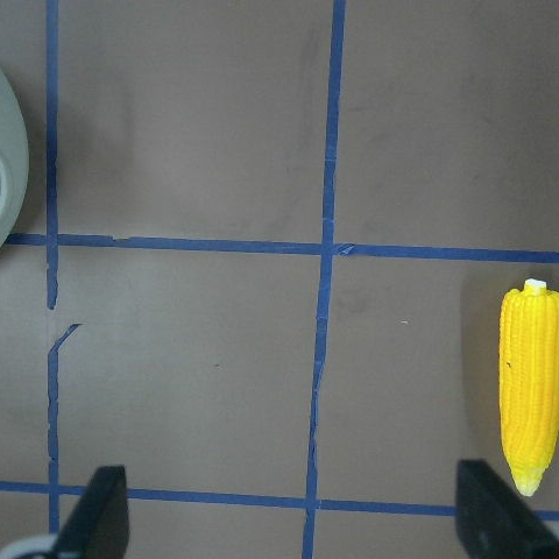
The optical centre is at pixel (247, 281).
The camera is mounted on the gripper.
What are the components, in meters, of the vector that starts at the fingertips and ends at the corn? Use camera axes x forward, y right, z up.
[0.266, 0.214, 0.028]

